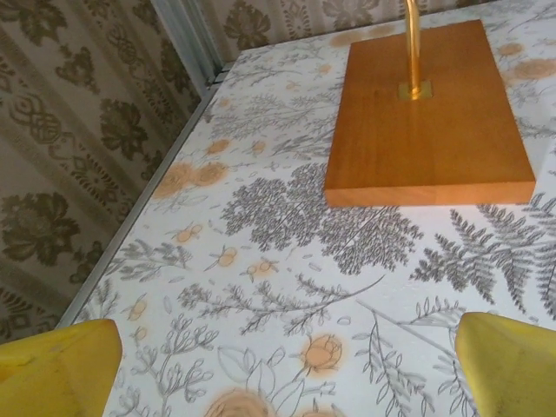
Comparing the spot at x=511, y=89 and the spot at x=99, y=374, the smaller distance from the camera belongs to the spot at x=99, y=374.
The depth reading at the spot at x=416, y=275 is 0.187 meters.
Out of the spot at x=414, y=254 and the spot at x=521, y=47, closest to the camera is the spot at x=414, y=254.
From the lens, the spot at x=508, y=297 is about 0.166 meters away.
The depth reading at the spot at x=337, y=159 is 0.242 meters.
